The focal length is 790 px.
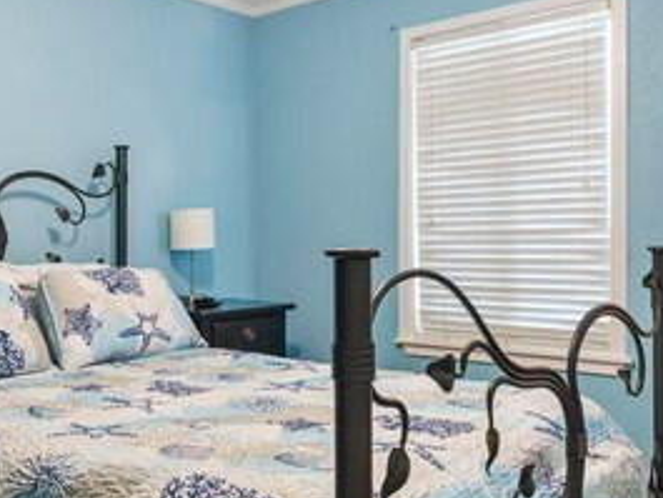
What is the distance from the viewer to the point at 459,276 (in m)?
3.85

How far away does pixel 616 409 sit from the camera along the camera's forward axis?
3483 millimetres

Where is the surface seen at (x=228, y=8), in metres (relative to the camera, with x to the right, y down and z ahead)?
(-0.57, -1.31, 4.34)

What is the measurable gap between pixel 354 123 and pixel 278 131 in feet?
1.53

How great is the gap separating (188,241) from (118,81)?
2.74 feet

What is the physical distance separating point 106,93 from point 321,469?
261cm

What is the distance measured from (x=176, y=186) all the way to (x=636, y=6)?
82.8 inches

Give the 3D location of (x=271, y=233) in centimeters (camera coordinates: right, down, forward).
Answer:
(-35, -8, 444)

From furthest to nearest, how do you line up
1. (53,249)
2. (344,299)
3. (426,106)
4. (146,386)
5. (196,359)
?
(426,106)
(53,249)
(196,359)
(146,386)
(344,299)

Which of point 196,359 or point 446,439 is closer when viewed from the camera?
point 446,439

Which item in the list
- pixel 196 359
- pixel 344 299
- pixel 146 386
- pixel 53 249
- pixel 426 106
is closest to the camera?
pixel 344 299

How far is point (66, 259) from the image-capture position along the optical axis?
3.39m

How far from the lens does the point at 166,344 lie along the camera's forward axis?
290 cm

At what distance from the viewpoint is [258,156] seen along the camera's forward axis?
448 centimetres

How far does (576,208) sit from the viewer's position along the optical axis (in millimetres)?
3566

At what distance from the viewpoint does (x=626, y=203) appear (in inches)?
136

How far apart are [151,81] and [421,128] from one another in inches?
51.8

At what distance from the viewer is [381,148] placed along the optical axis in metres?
4.06

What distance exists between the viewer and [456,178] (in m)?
3.86

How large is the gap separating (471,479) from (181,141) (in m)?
2.87

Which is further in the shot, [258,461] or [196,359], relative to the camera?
[196,359]

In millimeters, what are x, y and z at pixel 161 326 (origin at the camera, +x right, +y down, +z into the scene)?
(-639, 291, 2907)
